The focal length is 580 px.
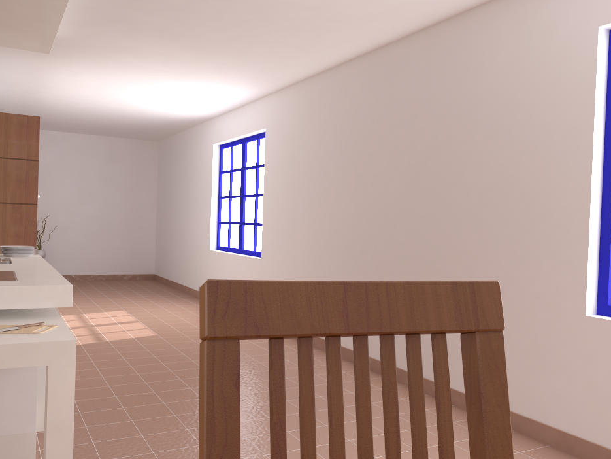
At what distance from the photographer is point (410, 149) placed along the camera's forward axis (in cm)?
414

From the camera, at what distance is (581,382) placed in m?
2.89

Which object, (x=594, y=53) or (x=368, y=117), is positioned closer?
(x=594, y=53)

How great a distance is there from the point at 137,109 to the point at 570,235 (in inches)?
233

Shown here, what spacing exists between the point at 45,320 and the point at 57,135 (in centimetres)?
799

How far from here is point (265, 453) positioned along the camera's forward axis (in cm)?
279

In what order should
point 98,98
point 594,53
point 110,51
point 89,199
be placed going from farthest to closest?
point 89,199 > point 98,98 > point 110,51 > point 594,53

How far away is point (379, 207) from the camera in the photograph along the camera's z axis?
4449 mm

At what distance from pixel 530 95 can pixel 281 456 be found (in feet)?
10.2

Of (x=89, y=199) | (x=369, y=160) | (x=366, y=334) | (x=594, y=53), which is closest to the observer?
(x=366, y=334)

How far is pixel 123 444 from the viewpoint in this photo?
2841 mm

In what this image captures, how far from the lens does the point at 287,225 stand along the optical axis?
5.84 meters

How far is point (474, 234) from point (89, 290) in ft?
22.0

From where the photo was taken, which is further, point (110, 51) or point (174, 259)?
point (174, 259)

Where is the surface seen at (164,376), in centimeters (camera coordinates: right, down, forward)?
(-100, 104, 410)

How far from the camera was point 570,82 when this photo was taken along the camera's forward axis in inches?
118

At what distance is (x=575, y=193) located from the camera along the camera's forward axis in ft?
9.67

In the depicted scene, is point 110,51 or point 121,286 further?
point 121,286

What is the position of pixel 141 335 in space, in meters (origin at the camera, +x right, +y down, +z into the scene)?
(-1.55, 1.00, 5.49)

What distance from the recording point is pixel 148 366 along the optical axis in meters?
4.36

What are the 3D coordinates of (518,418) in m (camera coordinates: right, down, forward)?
(1.19, 1.05, 3.21)

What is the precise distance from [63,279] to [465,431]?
7.46ft

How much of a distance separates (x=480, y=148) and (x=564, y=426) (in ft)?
5.36
